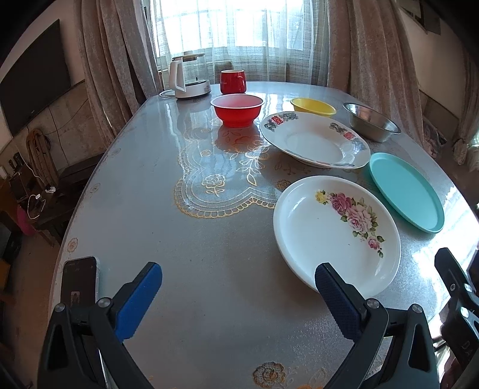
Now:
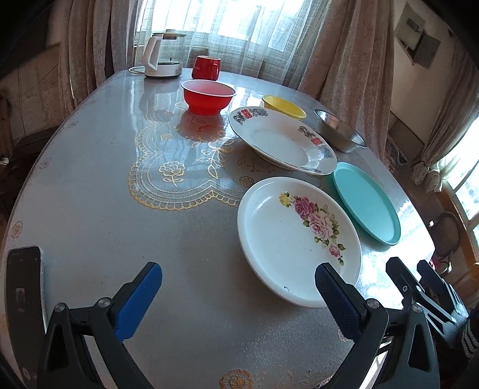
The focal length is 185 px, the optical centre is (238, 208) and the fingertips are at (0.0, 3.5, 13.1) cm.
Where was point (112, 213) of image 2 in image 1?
[162, 225]
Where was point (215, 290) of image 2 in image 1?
[255, 287]
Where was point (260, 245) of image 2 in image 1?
[298, 243]
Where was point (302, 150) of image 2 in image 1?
[336, 147]
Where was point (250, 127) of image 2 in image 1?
[282, 132]
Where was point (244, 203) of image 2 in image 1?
[279, 205]
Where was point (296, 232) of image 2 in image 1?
[334, 228]
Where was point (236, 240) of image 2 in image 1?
[274, 240]
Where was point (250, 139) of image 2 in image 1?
[283, 144]
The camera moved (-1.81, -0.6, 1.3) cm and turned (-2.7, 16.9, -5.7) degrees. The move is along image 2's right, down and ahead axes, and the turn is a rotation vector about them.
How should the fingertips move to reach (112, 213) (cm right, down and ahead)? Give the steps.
Match in image 1: (162, 225)
Lens distortion: too large to triangulate
Estimated depth ≈ 15.6 cm
Right of the camera ≈ -12.8 cm
Down from the camera ≈ 0.5 cm
From the fingertips = (right, down, depth) - fingertips = (-12.8, 0.5, 15.6) - (0.0, 3.5, 13.1) = (-12.8, -3.0, 2.5) cm
Would closing now pinch that exact spot? no
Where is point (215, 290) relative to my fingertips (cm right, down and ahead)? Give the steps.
Match in image 1: (255, 287)
Lens distortion: too large to triangulate
Estimated depth ≈ 14.4 cm
Right of the camera ≈ -1.9 cm
Down from the camera ≈ 6.9 cm
From the fingertips = (right, down, depth) - fingertips = (-1.9, 6.9, 14.4) - (0.0, 3.5, 13.1) = (-1.9, 3.4, 1.3) cm
Would closing now pinch that exact spot? no
